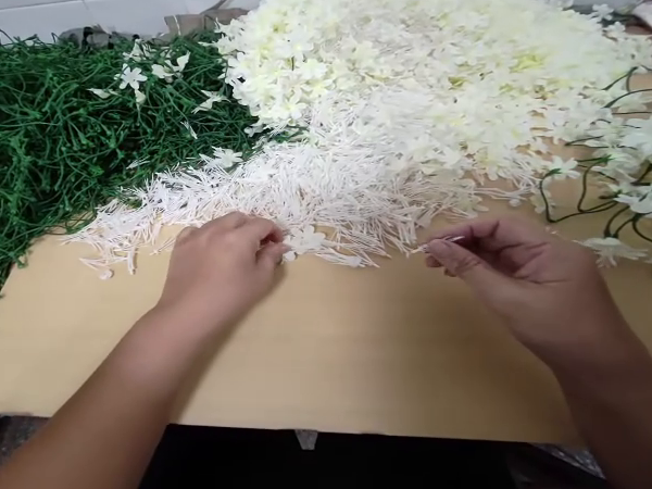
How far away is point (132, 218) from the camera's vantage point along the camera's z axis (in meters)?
0.304

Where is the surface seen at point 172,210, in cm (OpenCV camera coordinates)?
(-15.0, -4.3, 31.1)

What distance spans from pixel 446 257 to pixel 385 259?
0.080 m

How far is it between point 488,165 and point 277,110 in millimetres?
217

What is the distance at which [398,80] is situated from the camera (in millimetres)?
351

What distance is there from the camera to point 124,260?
0.287m

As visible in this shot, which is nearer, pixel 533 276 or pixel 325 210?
pixel 533 276

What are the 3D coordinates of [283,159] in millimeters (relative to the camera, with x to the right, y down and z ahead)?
(-41, -110, 320)

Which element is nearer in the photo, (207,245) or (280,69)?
(207,245)

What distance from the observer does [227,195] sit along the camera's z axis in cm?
32.0

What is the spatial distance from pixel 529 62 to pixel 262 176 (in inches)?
13.68

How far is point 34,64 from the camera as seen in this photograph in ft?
0.848

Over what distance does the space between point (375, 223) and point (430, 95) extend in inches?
7.80

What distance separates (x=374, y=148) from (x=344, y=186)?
53mm

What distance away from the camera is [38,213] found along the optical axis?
0.944ft

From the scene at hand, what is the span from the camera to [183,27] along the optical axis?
385 mm

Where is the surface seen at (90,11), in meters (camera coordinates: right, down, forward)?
(-0.346, -0.461, 0.371)

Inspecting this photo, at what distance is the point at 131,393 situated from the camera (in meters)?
0.188

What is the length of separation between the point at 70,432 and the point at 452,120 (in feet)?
1.399

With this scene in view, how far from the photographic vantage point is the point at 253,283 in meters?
0.240
